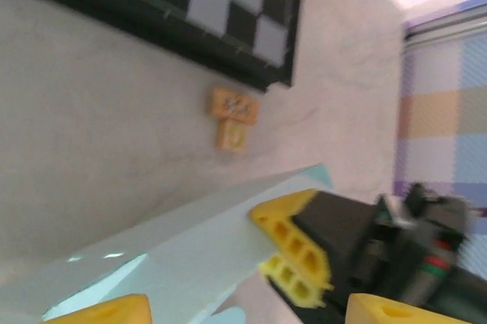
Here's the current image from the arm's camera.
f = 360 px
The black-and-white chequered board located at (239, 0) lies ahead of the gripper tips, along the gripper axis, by 31.6cm.
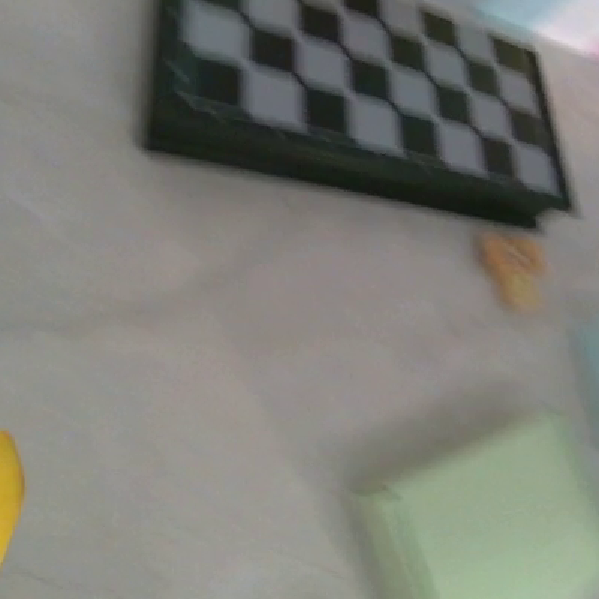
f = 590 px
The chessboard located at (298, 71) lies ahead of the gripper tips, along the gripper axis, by 35.7cm.
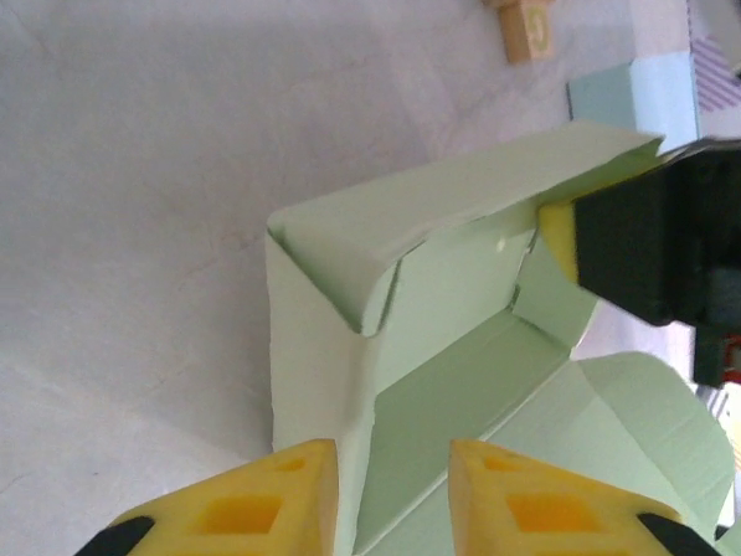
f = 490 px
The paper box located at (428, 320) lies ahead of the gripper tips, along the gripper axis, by 10.9cm.
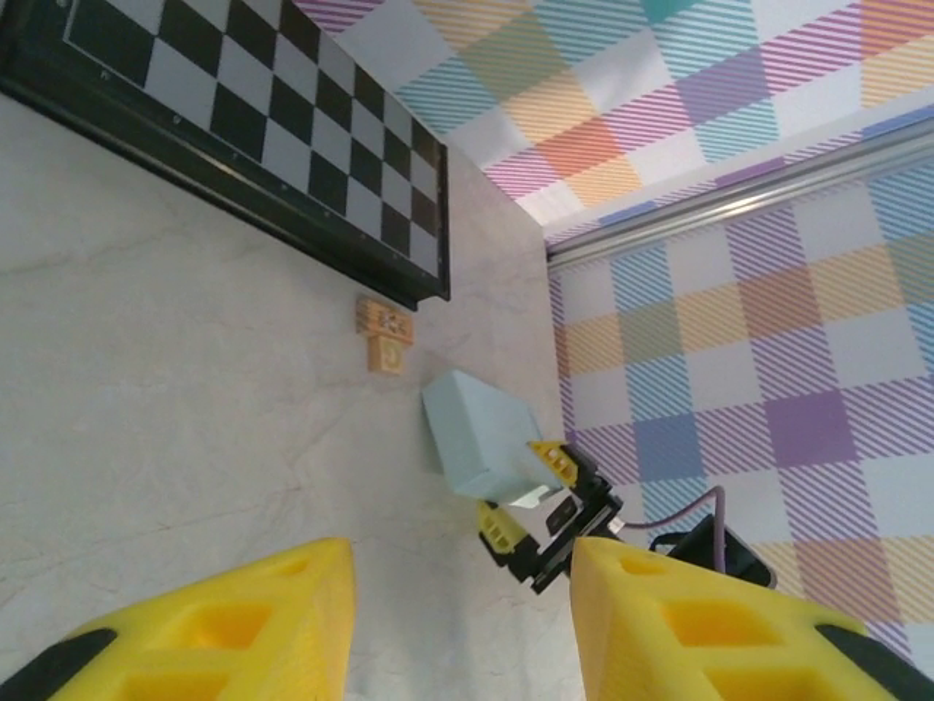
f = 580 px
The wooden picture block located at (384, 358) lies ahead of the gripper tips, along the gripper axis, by 36.5cm.
